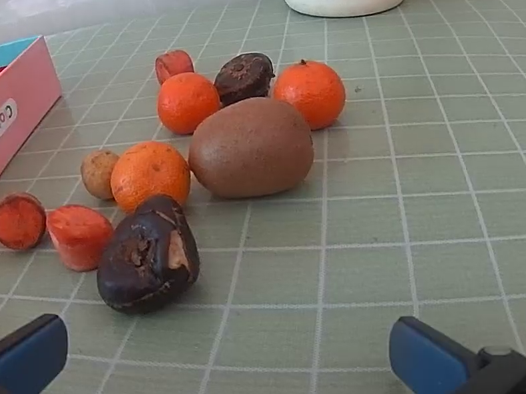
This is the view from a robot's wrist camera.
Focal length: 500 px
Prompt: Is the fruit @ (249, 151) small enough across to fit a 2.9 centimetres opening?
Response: no

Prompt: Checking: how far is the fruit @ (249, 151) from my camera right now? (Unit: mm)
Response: 221 millimetres

